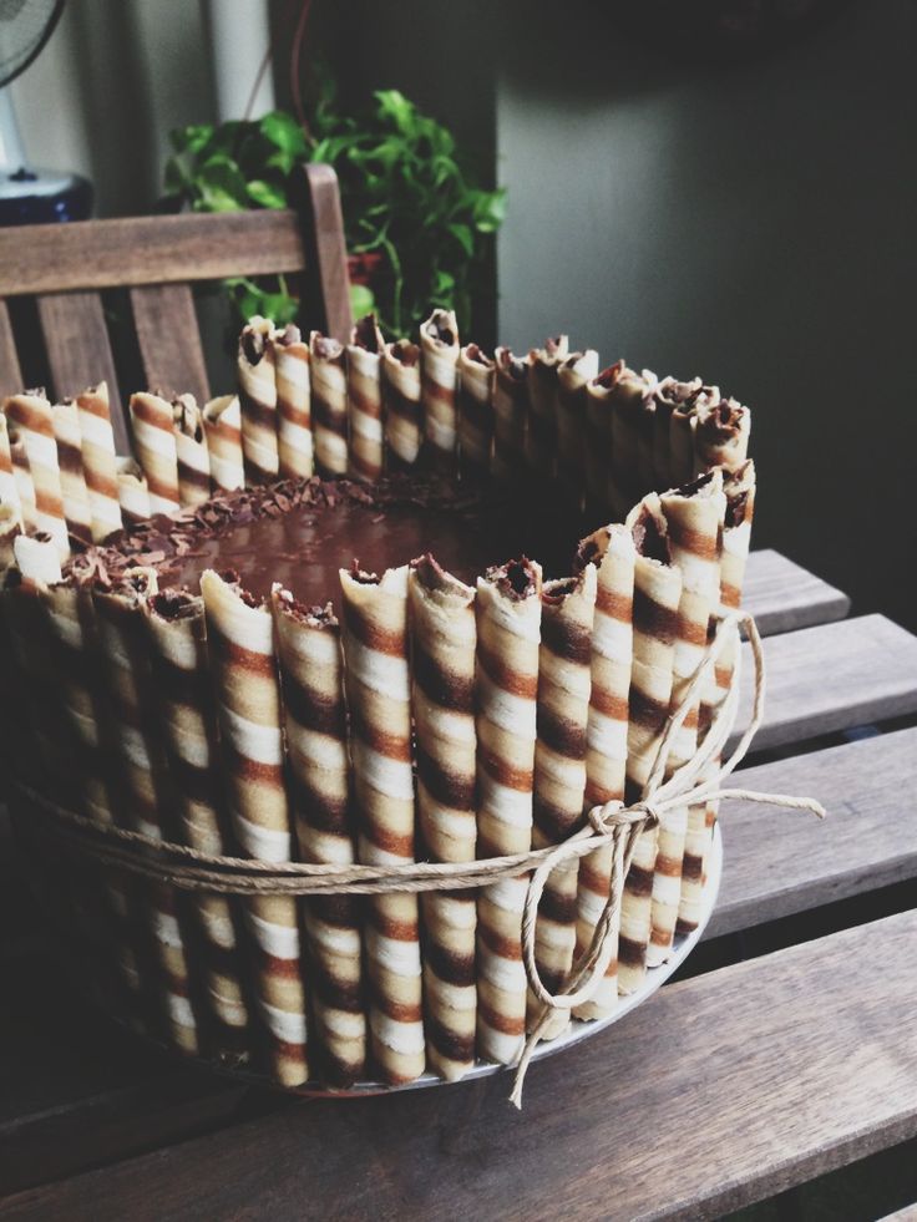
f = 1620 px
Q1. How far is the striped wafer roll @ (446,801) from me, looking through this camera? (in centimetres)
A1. 45.2

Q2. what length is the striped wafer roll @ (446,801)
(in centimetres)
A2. 14.6

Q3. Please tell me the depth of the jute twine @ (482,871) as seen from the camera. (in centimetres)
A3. 45.4

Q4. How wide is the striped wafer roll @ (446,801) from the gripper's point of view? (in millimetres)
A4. 15

